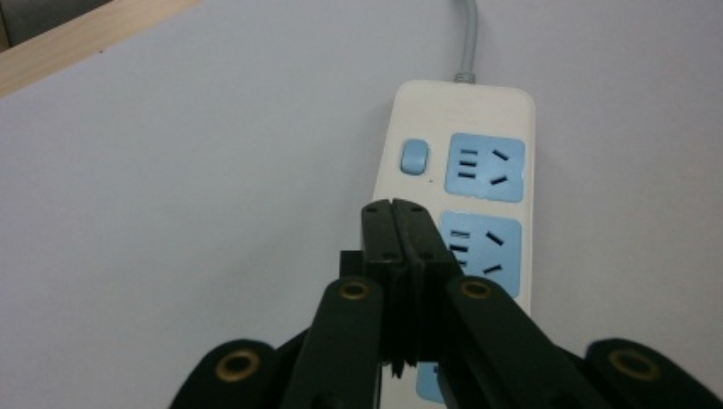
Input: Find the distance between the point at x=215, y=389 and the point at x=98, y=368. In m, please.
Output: 0.177 m.
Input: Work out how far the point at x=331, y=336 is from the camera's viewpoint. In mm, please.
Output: 60 mm.
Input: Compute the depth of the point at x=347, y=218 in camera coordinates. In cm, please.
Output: 20.3 cm.
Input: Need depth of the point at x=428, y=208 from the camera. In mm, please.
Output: 169 mm.
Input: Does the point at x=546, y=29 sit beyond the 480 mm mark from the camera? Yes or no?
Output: No.
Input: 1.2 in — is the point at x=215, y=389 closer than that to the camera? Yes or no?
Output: No.
